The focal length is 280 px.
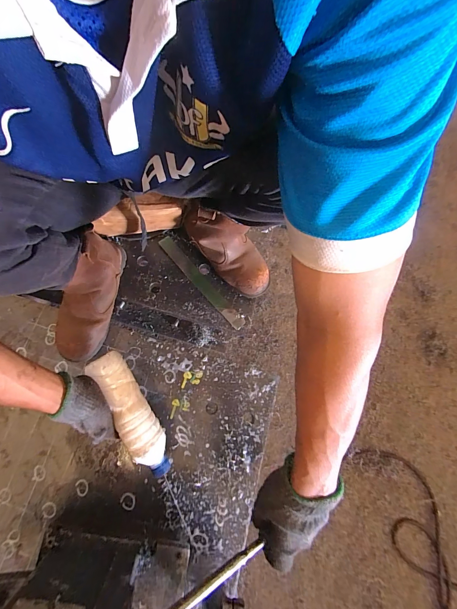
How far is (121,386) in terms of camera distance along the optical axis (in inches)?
18.08

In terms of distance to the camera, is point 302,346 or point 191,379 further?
point 191,379

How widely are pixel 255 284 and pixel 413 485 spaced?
1364 millimetres

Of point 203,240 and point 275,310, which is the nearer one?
point 203,240

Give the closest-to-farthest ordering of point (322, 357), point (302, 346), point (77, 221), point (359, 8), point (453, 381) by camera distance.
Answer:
point (359, 8), point (322, 357), point (302, 346), point (77, 221), point (453, 381)

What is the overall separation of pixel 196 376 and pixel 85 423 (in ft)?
0.820

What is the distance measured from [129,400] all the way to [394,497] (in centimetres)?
140.5

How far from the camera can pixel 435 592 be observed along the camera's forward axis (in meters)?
1.299

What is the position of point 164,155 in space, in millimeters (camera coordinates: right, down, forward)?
(-73, -167, 302)

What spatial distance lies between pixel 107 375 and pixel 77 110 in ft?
1.255

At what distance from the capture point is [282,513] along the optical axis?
371mm

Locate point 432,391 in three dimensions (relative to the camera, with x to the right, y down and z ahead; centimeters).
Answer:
(96.3, 41.0, 146.8)

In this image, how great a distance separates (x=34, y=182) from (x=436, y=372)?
1.782 meters

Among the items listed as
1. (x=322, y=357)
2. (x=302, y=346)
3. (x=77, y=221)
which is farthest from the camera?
(x=77, y=221)

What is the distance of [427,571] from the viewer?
4.301ft

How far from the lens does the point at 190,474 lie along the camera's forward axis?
22.13 inches

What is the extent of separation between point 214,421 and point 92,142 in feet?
1.756

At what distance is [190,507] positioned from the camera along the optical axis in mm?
550

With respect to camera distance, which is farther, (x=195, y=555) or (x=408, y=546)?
(x=408, y=546)

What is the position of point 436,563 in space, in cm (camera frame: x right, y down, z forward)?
(85.9, 108.0, 132.0)

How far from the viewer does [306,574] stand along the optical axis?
4.079 ft

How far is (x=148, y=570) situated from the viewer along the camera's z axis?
0.456 m

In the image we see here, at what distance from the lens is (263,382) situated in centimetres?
63.0
